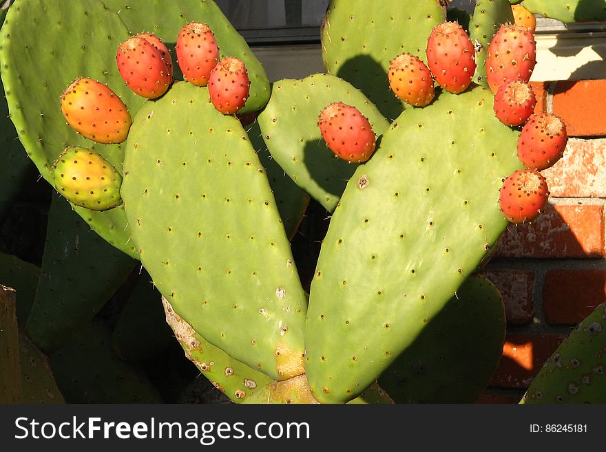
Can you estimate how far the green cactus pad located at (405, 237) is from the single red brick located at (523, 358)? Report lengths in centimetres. 56.8 centimetres
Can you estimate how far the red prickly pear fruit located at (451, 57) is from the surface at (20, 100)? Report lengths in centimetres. 44.2 centimetres
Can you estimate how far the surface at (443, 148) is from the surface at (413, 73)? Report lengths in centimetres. 6.9 centimetres
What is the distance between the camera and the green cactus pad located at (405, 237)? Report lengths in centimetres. 97.5 centimetres
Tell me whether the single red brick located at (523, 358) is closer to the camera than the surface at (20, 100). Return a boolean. false
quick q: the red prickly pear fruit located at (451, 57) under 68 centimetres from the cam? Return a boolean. false
